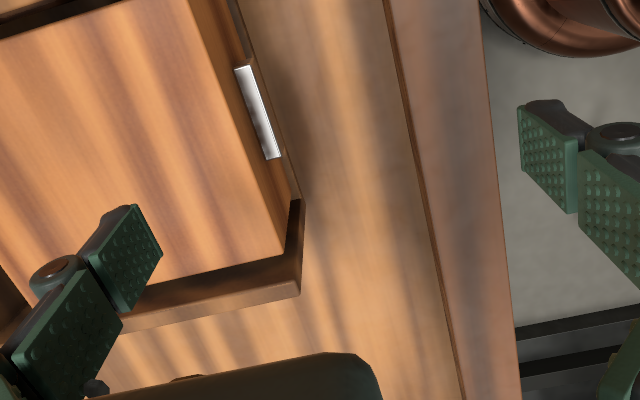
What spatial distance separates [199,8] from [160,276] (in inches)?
6.28

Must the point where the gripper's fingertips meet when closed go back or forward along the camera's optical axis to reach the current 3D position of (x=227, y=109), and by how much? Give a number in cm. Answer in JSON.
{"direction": "forward", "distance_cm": 7.0}

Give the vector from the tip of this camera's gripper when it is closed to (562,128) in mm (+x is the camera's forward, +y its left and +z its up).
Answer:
(-39, -67, 15)

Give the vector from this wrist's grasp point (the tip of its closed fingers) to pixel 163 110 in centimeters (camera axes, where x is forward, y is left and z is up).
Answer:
(7.0, 8.2, 4.1)

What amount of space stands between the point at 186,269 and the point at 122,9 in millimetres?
150

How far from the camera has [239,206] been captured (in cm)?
26.9

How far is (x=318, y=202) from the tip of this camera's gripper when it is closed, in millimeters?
204

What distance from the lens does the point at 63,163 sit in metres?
0.256

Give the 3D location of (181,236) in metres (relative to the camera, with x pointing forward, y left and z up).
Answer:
(0.278, 0.082, -0.022)

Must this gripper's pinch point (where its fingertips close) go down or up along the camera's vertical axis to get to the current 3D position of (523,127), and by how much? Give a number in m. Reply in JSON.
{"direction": "up", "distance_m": 0.019}

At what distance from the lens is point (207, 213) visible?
27.1cm

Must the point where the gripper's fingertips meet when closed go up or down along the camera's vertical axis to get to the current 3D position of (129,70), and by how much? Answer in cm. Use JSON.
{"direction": "up", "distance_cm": 5.9}

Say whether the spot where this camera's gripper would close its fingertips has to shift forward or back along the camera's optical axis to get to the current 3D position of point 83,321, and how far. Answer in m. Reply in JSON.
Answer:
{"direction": "back", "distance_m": 0.039}

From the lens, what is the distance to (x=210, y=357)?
458mm

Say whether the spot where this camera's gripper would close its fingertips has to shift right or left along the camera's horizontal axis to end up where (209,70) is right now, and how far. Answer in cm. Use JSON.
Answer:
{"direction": "left", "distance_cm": 5.6}

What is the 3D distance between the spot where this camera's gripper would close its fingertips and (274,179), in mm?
139

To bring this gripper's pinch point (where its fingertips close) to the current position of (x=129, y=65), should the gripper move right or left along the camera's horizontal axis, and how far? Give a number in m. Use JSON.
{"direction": "left", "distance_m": 0.095}

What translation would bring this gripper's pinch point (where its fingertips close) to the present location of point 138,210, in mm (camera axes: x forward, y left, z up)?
(2, 69, -9)

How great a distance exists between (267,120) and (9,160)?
142 mm

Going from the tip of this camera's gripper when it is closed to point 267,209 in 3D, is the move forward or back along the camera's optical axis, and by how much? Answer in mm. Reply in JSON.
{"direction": "forward", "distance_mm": 99}
